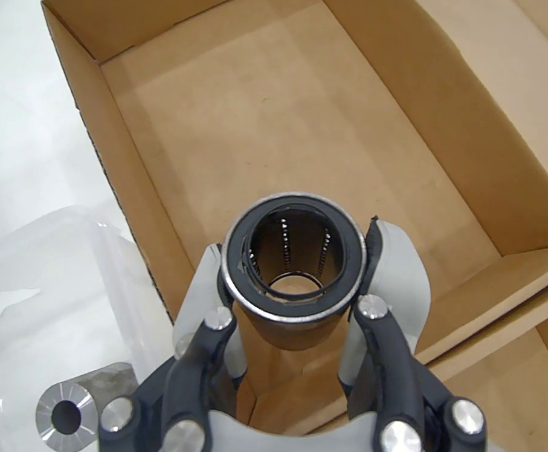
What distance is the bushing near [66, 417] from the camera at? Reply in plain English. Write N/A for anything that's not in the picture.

By my estimate, the bushing near [66, 417] is 6.1 in from the camera.

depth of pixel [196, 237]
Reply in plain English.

The estimated depth of pixel [196, 237] from the camera is 8.6 in.

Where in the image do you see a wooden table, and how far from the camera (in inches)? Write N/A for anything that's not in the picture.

N/A

